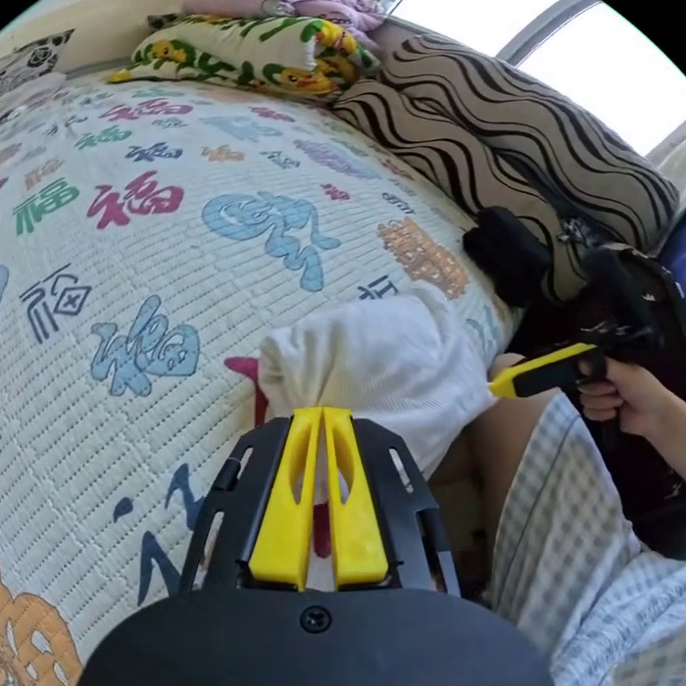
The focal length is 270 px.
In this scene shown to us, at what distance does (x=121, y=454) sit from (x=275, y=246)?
0.726ft

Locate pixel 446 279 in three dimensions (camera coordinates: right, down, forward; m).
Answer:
(0.149, -0.095, 0.387)

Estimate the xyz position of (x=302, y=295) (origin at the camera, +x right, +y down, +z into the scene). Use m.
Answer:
(-0.035, -0.043, 0.243)

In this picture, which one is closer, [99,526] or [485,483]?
[99,526]

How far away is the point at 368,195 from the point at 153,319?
386 mm

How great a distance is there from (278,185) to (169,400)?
0.300 meters

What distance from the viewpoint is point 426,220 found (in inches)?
19.32

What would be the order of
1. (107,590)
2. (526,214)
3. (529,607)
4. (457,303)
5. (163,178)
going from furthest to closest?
(526,214)
(457,303)
(163,178)
(529,607)
(107,590)

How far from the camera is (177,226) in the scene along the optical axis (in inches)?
8.71

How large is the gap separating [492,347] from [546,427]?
13.8cm

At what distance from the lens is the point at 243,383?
0.178m

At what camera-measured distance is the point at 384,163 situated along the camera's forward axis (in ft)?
2.036

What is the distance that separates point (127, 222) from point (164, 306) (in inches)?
4.53

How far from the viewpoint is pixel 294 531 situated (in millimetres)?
60

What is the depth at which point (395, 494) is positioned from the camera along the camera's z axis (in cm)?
7.2

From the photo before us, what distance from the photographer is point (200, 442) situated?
0.477ft

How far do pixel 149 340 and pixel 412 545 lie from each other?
0.192 meters

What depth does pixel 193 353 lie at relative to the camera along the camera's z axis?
0.563ft

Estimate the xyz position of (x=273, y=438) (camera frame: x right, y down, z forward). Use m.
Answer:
(-0.025, 0.034, 0.093)

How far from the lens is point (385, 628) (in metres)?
0.033

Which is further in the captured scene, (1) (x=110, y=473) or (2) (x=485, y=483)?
(2) (x=485, y=483)

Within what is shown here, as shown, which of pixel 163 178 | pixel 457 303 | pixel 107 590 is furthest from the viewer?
pixel 457 303
